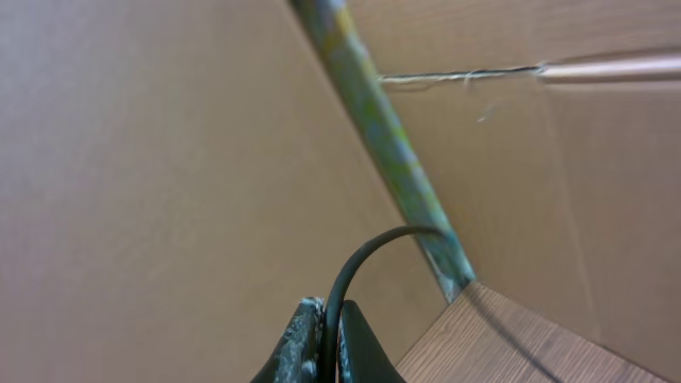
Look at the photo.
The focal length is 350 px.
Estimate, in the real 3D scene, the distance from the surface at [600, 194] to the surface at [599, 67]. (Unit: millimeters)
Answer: My estimate is 130 mm.
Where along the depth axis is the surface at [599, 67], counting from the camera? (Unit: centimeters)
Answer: Approximately 24.4 cm.
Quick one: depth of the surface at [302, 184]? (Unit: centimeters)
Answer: 45.4 cm.
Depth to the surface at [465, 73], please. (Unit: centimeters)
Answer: It's 34.0 cm away.
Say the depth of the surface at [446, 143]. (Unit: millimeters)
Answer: 443 mm from the camera.
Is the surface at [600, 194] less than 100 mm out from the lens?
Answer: Nope.
